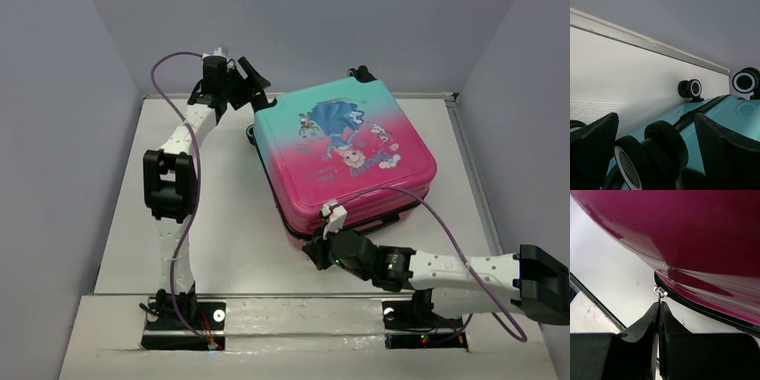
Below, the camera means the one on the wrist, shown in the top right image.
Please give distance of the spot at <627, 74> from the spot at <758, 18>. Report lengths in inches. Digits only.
11.5
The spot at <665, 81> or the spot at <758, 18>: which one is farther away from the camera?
spot at <665, 81>
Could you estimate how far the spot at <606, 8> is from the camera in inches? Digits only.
10.8
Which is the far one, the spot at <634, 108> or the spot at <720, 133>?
spot at <634, 108>
